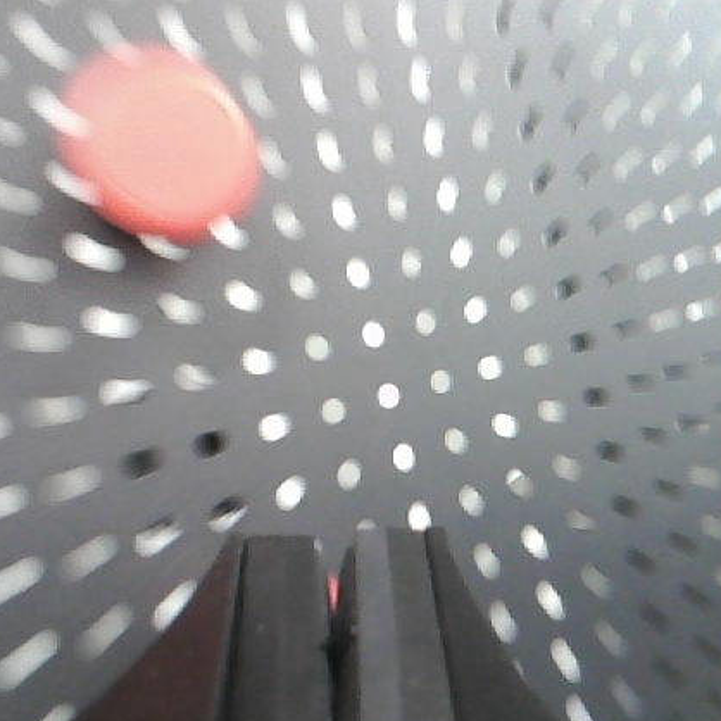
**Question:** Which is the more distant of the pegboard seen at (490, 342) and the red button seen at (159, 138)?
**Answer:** the pegboard

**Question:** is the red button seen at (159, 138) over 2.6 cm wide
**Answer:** yes

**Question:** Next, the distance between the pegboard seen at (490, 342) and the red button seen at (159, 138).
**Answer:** 10.2 cm

